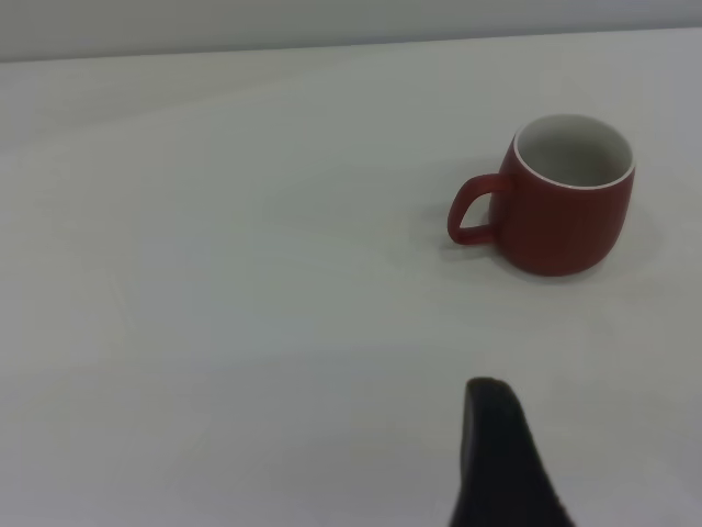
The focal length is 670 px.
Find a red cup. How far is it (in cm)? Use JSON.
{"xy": [559, 189], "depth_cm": 42.9}
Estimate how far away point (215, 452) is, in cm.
40.7
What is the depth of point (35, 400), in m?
0.431
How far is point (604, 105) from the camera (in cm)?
62.2
